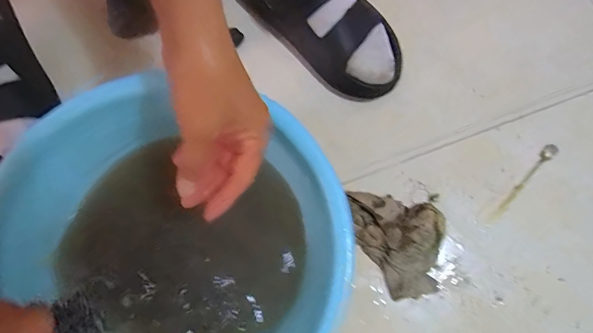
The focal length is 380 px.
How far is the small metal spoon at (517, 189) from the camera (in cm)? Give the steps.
Opposite edges: (555, 145), (486, 221)
Physical span parallel to the image plane ≈ 14.0 cm
Apparent span = √((555 - 486)² + (221 - 145)²) = 103 px
Distance = focal length × physical span / apparent span = 380 × 14.0 / 103 = 51.7 cm
